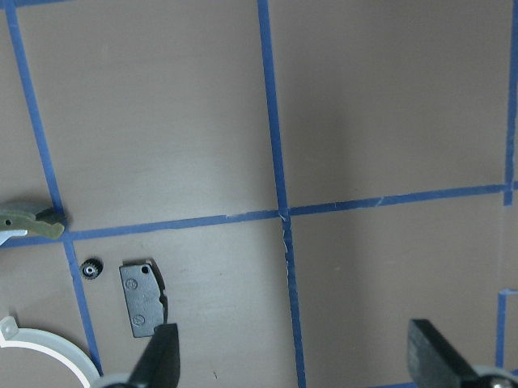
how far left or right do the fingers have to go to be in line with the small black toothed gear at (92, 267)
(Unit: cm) left: 19.8 centimeters
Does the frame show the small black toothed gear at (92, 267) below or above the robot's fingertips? above
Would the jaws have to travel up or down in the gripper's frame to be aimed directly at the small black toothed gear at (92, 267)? down
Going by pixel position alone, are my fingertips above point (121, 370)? yes
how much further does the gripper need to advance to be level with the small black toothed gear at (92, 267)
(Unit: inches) 9.8 inches
